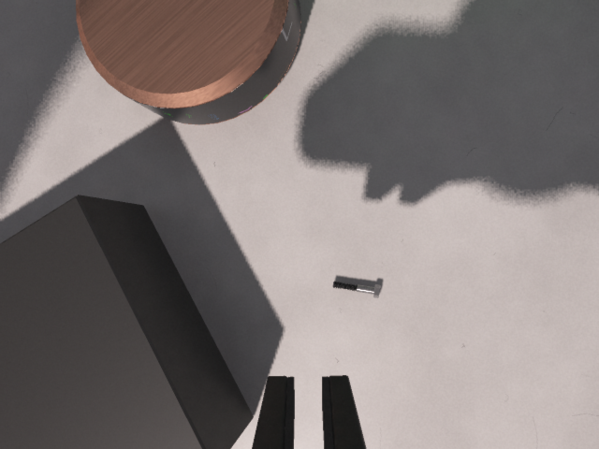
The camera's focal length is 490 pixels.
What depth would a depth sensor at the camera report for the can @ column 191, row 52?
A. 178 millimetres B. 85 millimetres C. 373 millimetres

A. 178 millimetres

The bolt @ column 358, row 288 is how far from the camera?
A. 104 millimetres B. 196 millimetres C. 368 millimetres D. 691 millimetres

B. 196 millimetres

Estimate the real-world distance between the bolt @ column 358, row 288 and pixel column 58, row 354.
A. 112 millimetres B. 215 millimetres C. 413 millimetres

A. 112 millimetres

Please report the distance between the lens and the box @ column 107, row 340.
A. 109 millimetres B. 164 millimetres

B. 164 millimetres

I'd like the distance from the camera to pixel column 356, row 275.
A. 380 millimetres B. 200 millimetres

B. 200 millimetres

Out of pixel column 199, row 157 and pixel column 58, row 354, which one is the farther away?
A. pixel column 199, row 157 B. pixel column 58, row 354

A. pixel column 199, row 157

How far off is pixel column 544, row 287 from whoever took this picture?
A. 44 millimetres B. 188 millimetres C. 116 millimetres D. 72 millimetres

B. 188 millimetres

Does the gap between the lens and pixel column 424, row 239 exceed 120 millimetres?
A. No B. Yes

B. Yes

